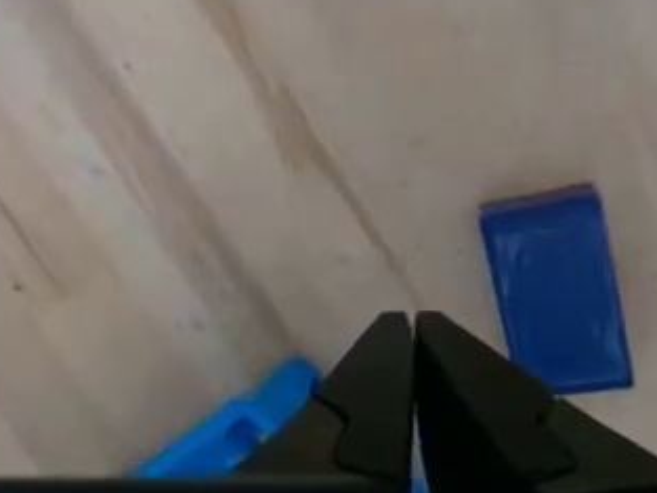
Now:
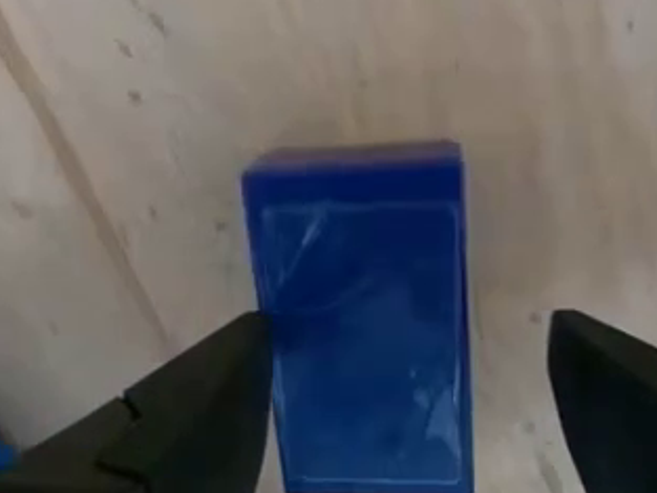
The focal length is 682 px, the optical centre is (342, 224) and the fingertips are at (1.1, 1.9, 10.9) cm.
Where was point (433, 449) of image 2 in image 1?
[606, 358]
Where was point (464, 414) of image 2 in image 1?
[621, 335]
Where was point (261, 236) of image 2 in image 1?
[495, 254]
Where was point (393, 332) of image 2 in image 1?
[571, 296]
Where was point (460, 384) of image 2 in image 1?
[616, 318]
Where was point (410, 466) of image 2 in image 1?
[594, 371]
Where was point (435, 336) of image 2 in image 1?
[596, 294]
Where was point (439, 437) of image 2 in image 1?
[609, 350]
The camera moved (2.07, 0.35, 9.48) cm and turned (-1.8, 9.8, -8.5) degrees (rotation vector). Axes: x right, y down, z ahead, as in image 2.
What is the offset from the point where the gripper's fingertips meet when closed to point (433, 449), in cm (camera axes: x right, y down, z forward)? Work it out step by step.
Same point in image 1: (606, 358)
Lens distortion: small
With the camera's turn undone = (606, 358) rotated by (1.8, -9.8, 8.5) degrees = (459, 357)
Parallax in y = 357 - 449 = -92 px
Pixels from centre = 357 - 224 = 133 px
Depth = (focal length * move down - pixels from centre * move ahead) / parallax = (682 * 0.35 - 133 * 9.48) / (-92) = (238.7 - 1260.84) / (-92) = -1022.14 / (-92) = 11.1 cm
Right of the camera = (x - centre x) * depth / focal length = (433 - 342) * 11.1 / 682 = 1.5 cm
Down from the camera = (y - centre y) * depth / focal length = (449 - 224) * 11.1 / 682 = 3.7 cm
Offset = (right, down, depth) - fingertips = (1.5, 3.7, 11.1) - (1.1, 1.9, 10.9) = (0.4, 1.8, 0.2) cm
Between the fingers? maybe
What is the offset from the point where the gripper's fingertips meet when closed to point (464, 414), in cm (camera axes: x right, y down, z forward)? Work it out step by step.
Same point in image 1: (621, 335)
Lens distortion: small
With the camera's turn undone = (621, 335) rotated by (1.8, -9.8, 8.5) degrees = (475, 338)
Parallax in y = 338 - 414 = -76 px
Pixels from centre = 338 - 224 = 114 px
Depth = (focal length * move down - pixels from centre * move ahead) / parallax = (682 * 0.35 - 114 * 9.48) / (-76) = (238.7 - 1080.72) / (-76) = -842.02 / (-76) = 11.1 cm
Right of the camera = (x - centre x) * depth / focal length = (464 - 342) * 11.1 / 682 = 2.0 cm
Down from the camera = (y - centre y) * depth / focal length = (414 - 224) * 11.1 / 682 = 3.1 cm
Offset = (right, down, depth) - fingertips = (2.0, 3.1, 11.1) - (1.1, 1.9, 10.9) = (0.9, 1.2, 0.2) cm
Between the fingers? maybe
